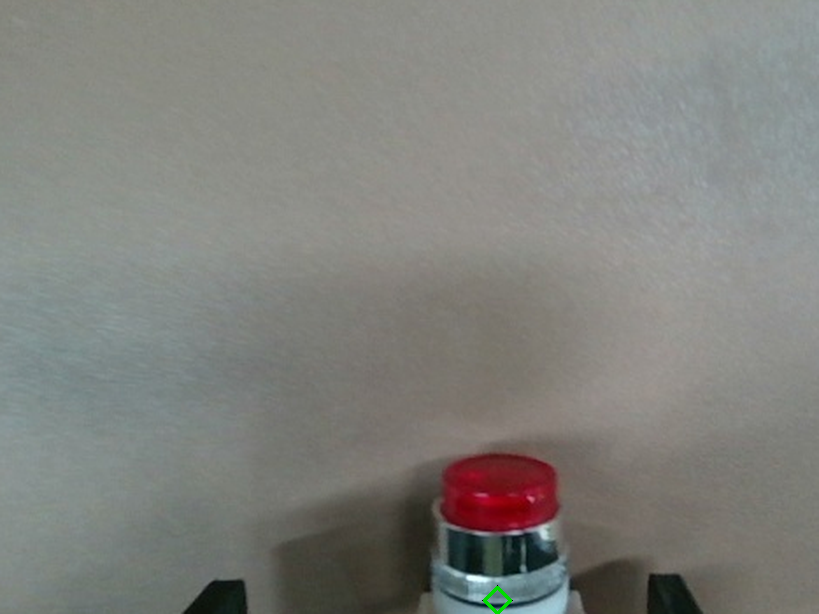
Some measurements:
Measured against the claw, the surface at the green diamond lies right.
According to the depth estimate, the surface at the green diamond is 5 inches from the camera.
